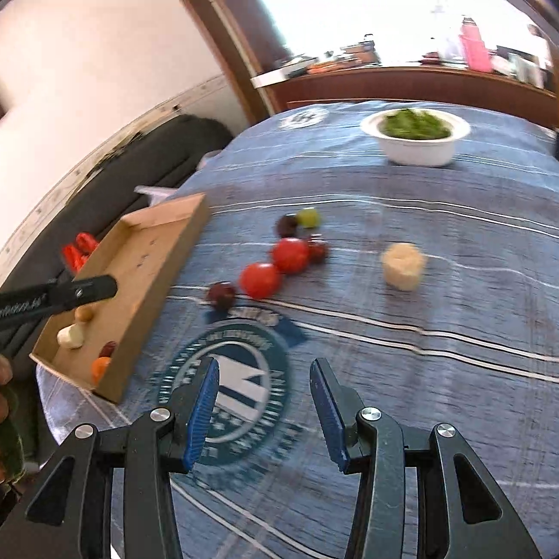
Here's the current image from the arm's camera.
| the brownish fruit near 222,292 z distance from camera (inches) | 9 |
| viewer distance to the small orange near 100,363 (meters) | 0.22 |
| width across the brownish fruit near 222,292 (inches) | 1 |
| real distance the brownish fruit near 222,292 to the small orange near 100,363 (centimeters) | 14 |
